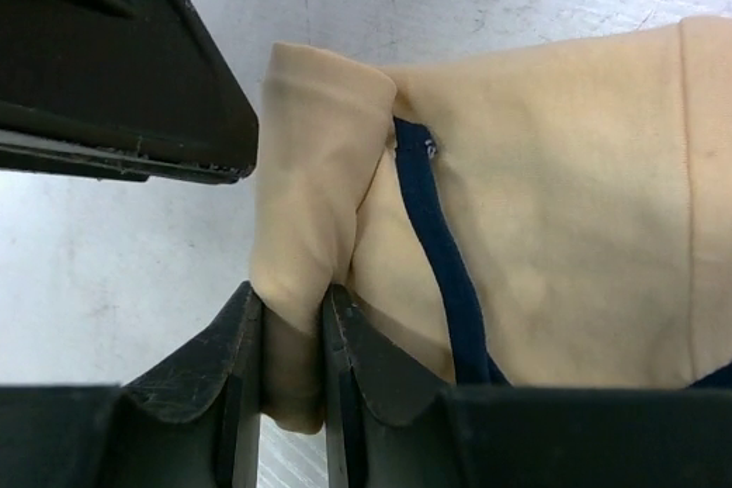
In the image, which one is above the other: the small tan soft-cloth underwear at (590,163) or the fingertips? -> the small tan soft-cloth underwear at (590,163)
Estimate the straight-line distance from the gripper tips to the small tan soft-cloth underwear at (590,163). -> approx 79 mm
